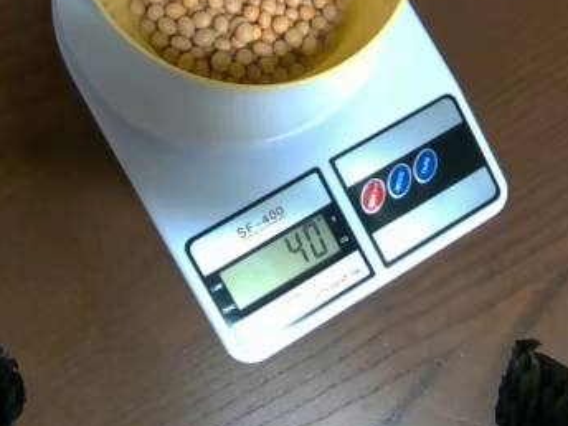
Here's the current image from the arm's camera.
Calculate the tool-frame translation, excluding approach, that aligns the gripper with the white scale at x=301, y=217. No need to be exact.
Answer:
0.02 m to the right; 0.04 m down
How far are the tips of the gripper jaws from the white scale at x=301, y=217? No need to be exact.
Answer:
roughly 0.14 m
